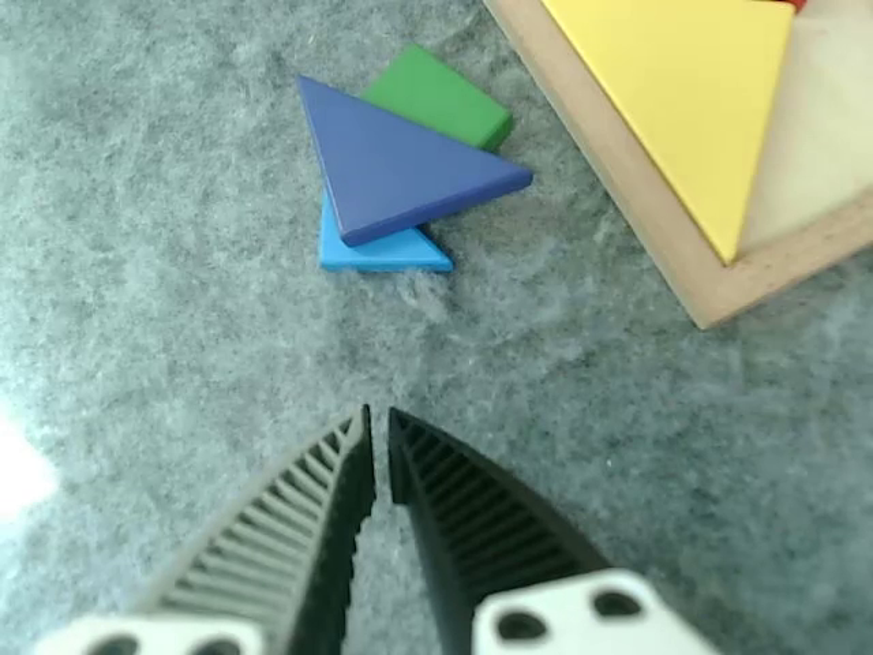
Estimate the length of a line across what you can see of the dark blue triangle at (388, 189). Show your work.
Physical size ≈ 2.9 cm
Edge pixels: (368, 241), (416, 124)
Size in pixels = √((416 − 368)² + (241 − 124)²) = 126 px
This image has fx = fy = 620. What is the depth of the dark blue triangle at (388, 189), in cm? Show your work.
Depth = focal length × physical size ÷ size in pixels = 620 × 2.9 ÷ 126 = 14.3 cm
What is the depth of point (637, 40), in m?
0.150
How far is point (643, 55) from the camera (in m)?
0.149
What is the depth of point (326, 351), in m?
0.159
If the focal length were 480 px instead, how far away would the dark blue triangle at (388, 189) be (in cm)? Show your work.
Depth = focal length × physical size ÷ size in pixels = 480 × 2.9 ÷ 126 = 11.0 cm
